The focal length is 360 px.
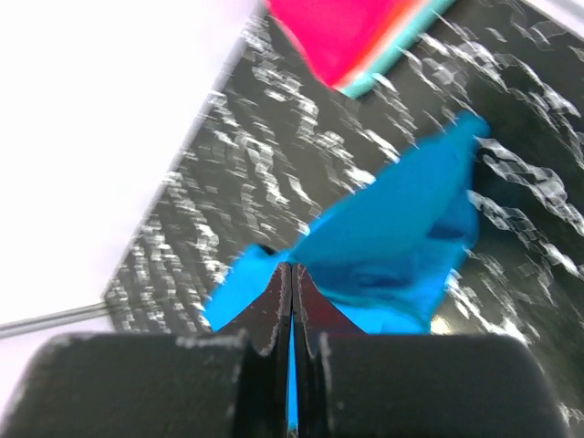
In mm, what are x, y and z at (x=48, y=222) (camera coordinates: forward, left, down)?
(715, 499, -2)

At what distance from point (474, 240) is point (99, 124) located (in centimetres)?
60.7

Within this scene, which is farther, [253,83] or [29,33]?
[253,83]

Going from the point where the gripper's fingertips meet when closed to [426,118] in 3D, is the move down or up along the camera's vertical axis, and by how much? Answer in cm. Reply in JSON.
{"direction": "up", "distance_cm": 14.8}

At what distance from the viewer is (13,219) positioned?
66.1cm

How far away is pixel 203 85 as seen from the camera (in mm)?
665

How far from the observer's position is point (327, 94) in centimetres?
53.1

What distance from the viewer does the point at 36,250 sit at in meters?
0.755

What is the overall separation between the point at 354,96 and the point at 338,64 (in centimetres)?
5.2

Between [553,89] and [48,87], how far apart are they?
645 mm

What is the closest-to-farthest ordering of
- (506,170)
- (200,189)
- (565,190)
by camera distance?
(565,190)
(506,170)
(200,189)

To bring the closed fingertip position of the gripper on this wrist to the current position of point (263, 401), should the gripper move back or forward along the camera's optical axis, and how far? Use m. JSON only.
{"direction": "back", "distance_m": 0.093}

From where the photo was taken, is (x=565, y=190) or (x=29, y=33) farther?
(x=29, y=33)

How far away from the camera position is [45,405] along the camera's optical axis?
1.18 inches

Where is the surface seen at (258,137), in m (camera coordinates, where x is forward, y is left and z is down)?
(0.623, 0.064, -0.149)

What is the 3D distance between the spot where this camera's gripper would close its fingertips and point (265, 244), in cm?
47.1

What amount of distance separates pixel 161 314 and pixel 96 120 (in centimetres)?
46.0

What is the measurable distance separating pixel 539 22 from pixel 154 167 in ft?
2.243

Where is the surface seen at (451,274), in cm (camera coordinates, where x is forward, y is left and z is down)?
(42.1, -18.4, 6.1)

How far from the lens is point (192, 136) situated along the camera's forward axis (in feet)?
2.442

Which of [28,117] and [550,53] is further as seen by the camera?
[28,117]

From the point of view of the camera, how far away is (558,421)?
0.097 feet

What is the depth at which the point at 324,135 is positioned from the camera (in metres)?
0.536

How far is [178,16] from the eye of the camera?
539 mm

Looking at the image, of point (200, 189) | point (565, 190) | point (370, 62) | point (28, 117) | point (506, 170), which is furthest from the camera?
point (200, 189)

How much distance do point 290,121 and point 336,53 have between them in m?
0.144

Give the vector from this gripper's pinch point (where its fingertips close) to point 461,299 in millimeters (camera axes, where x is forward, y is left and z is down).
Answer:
(268, -196, 71)
